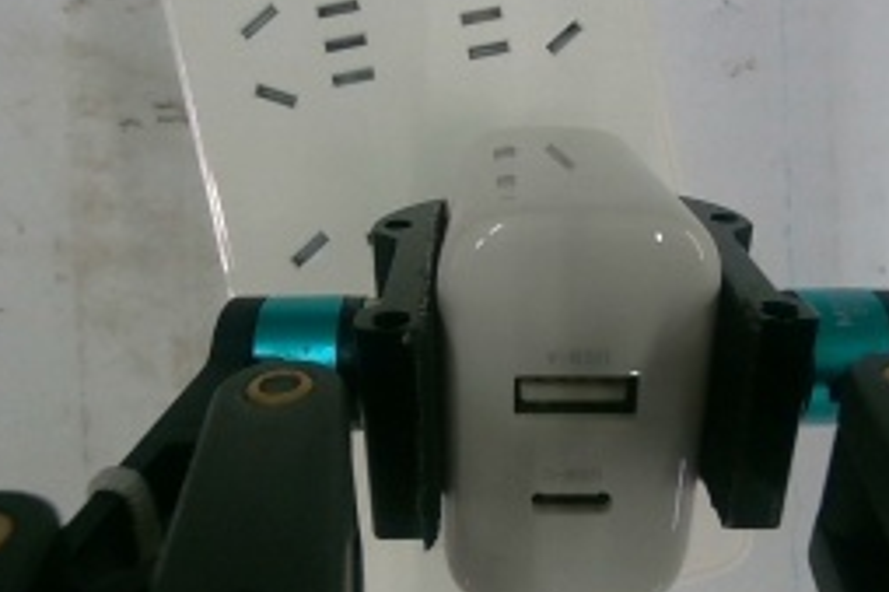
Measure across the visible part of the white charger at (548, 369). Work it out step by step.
True size ≈ 2.9 cm
Opposite edges: (446, 369), (708, 369)
Size in pixels = 708 - 446 = 262 px
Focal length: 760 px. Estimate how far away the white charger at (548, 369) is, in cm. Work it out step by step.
Distance from the camera = focal length * true size / size in pixels = 760 * 2.9 / 262 = 8.4 cm
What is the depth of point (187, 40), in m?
0.136
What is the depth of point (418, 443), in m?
0.081
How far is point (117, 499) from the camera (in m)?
0.067
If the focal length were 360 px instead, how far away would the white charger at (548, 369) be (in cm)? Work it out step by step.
Distance from the camera = focal length * true size / size in pixels = 360 * 2.9 / 262 = 4.0 cm
